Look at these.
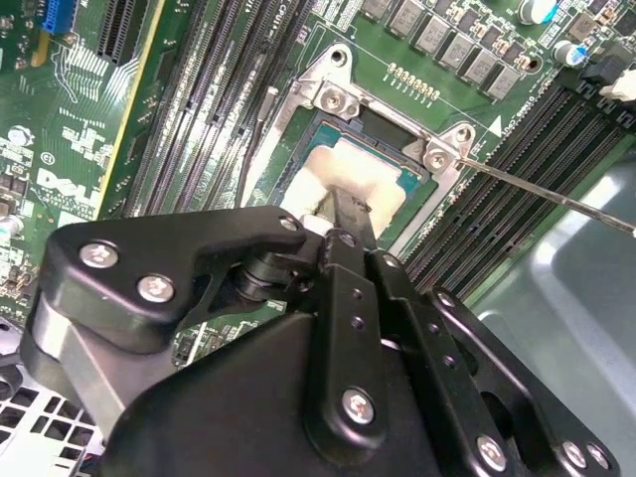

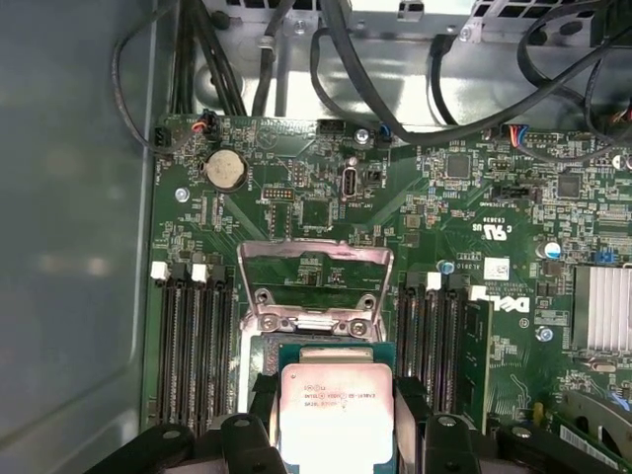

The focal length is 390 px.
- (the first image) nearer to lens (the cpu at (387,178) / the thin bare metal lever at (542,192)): thin bare metal lever
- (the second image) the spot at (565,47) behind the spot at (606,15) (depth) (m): 0.062
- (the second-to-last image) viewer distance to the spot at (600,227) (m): 0.161
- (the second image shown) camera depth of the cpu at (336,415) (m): 0.144
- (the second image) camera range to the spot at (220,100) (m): 0.222
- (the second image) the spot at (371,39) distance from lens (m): 0.223
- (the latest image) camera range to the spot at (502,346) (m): 0.205
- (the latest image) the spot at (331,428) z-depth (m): 0.144
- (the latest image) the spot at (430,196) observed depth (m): 0.208
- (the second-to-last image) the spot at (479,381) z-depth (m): 0.103
